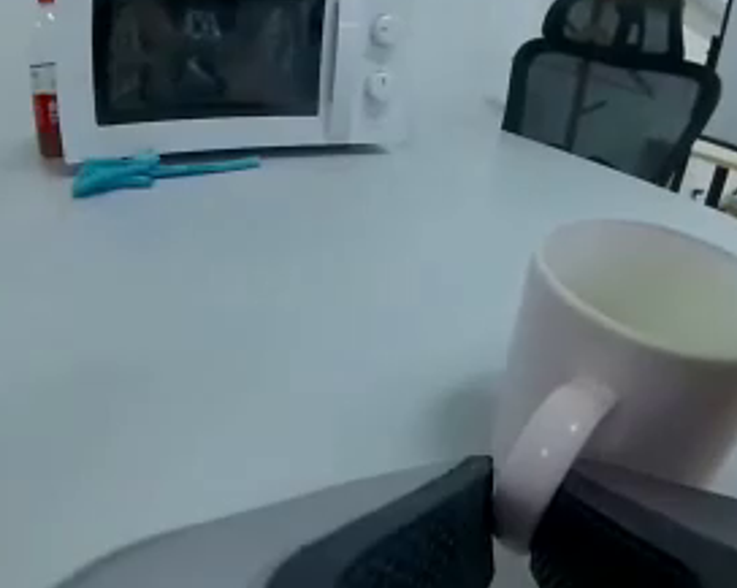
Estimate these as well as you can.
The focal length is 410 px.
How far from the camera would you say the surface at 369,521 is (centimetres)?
7.6 cm
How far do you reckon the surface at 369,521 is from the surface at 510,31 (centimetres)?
123.4 cm
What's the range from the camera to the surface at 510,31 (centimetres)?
96.0 cm
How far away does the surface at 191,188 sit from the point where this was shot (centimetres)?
42.2 cm
